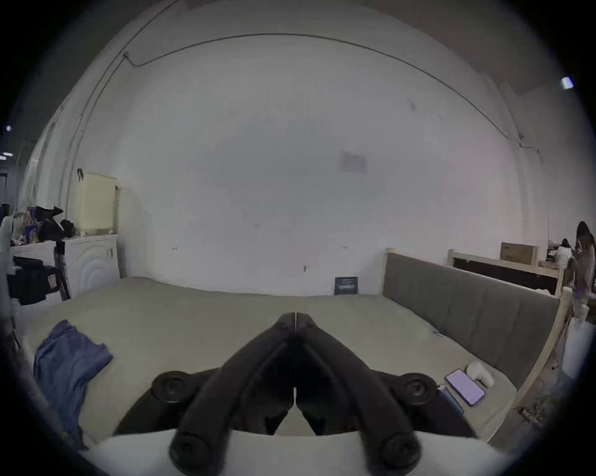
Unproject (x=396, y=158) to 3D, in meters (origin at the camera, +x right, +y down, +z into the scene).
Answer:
(0.803, -0.656, 1.209)

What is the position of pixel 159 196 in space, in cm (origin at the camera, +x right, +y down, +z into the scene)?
(-109.3, -32.7, 108.5)

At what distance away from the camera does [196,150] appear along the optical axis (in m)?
1.09

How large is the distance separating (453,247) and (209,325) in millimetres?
2035

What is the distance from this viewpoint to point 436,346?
464mm

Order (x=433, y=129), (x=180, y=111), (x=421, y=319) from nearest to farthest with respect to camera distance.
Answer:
(x=421, y=319) → (x=180, y=111) → (x=433, y=129)

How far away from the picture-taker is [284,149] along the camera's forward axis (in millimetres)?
1150

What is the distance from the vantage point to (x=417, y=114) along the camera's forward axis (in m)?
1.20

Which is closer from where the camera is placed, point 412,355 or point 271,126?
point 412,355

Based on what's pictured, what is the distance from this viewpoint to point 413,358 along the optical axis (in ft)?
1.46

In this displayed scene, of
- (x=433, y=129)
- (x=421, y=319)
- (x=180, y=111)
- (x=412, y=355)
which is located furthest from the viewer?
(x=433, y=129)

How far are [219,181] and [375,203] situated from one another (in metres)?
1.14

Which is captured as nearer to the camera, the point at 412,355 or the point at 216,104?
the point at 412,355

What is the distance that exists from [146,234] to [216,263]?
0.70 m

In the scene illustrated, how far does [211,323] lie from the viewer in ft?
2.27

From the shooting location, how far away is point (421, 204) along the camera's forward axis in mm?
1240

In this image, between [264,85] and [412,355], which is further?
[264,85]

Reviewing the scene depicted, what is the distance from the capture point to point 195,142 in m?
1.08

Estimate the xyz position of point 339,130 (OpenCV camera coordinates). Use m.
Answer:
(0.314, -0.827, 1.172)

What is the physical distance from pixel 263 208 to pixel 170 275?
899 millimetres

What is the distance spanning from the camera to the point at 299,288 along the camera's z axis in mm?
1196

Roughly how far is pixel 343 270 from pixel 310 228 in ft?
1.25

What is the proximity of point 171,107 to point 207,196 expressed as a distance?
104.1 cm
